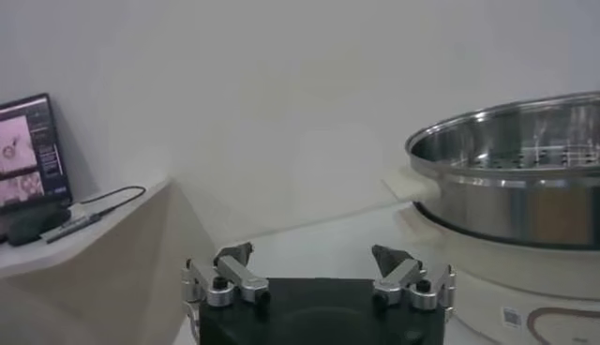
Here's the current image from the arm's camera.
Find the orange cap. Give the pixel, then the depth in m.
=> This photo doesn't show any orange cap.
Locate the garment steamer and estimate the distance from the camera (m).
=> I can't see the garment steamer here.
How far does the steamer at pixel (515, 179) lie from the point of view of this shot? Answer in m.
=> Looks like 0.267 meters.
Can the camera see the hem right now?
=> no
